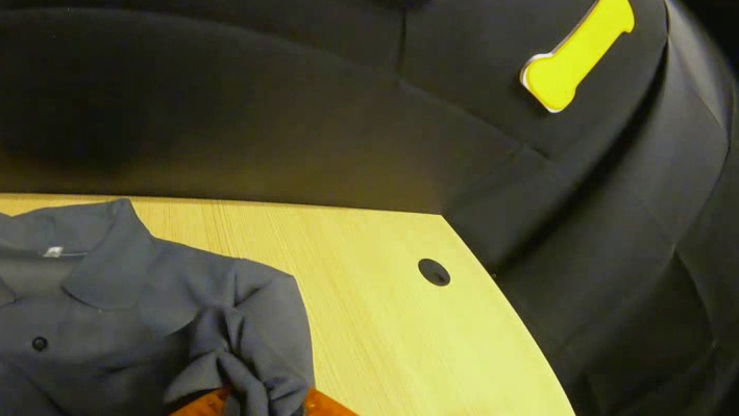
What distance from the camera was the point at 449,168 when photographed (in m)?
0.42

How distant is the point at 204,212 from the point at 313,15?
249 millimetres

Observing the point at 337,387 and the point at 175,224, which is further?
the point at 175,224

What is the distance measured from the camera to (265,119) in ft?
0.86

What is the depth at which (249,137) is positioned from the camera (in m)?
0.28

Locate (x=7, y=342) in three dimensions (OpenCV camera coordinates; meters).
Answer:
(-0.246, 0.105, 0.108)

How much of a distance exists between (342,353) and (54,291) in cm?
25.9

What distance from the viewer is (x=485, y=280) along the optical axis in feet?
1.59

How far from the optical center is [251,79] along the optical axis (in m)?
0.22

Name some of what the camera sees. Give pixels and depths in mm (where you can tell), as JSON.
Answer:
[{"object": "grey collared garment", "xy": [43, 347], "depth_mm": 127}, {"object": "wooden table", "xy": [440, 358], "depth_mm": 317}, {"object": "bunched sleeve", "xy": [245, 358]}]

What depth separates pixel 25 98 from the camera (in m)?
0.13

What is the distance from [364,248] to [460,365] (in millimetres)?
193

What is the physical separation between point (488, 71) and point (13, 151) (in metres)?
0.43

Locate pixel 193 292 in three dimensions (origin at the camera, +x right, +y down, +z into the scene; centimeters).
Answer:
(-14.2, 7.8, 23.6)

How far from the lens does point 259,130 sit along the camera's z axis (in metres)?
0.27

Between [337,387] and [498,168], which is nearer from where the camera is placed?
[337,387]

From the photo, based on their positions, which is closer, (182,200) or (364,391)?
(364,391)

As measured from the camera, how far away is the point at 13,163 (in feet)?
0.54
